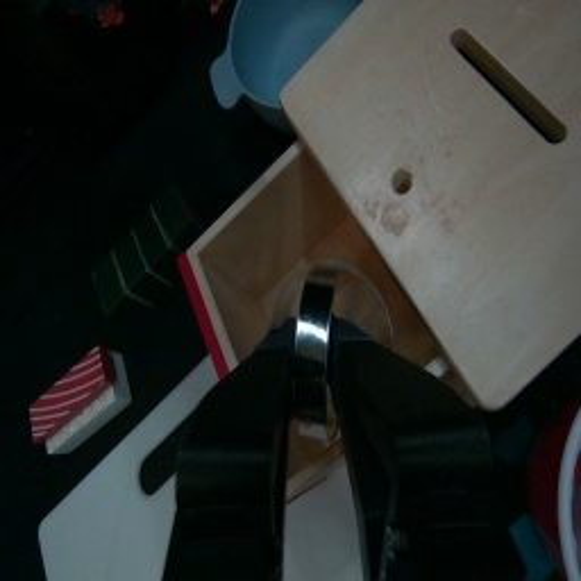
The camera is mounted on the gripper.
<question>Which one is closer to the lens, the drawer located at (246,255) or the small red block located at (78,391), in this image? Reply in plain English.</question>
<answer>The closer one is the drawer.</answer>
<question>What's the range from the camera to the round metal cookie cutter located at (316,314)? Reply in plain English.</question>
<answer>Roughly 119 mm from the viewpoint.</answer>
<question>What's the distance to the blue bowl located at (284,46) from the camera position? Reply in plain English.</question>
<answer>Maybe 335 mm.</answer>
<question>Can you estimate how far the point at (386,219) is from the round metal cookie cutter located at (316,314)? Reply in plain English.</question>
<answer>~60 mm</answer>
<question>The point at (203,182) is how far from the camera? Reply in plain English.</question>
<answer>The camera is 338 mm from the point at (203,182).</answer>
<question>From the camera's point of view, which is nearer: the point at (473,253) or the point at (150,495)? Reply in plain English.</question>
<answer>the point at (473,253)</answer>
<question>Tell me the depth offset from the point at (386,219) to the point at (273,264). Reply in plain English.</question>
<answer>The gap is 98 mm.</answer>
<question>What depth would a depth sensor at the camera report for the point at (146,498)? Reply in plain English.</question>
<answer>279 mm, roughly.</answer>
